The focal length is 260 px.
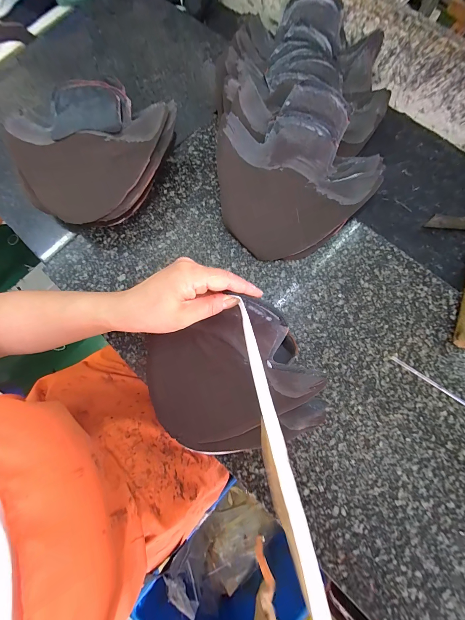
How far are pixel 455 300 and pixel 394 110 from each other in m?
0.320

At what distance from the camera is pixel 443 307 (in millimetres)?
320

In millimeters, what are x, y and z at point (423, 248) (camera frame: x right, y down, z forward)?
(264, -85, 359)

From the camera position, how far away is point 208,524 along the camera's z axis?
2.515 ft

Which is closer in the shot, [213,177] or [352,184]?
[352,184]

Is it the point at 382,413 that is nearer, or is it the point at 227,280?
the point at 227,280

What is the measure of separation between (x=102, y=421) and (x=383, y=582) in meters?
0.365

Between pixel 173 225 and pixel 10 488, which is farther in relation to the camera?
pixel 173 225

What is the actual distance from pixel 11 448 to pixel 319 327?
0.319 meters

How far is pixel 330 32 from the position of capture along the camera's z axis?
0.387 metres

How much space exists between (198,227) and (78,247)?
17.5 centimetres

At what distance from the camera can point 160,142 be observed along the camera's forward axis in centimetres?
33.4

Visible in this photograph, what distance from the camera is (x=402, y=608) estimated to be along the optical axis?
0.255m

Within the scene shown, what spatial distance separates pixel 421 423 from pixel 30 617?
0.368 meters

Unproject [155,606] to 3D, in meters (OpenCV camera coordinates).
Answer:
(-0.175, 0.672, 0.570)

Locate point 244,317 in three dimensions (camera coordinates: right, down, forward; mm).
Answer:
(12, 8, 263)

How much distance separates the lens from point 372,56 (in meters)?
0.380

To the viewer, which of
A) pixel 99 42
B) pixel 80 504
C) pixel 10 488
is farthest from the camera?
pixel 99 42

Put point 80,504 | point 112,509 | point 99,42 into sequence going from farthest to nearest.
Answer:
point 99,42 → point 112,509 → point 80,504

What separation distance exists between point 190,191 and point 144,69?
266 millimetres

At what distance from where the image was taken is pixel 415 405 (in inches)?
11.65

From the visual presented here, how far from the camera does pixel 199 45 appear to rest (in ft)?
1.441

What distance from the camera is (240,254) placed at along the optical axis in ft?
1.140
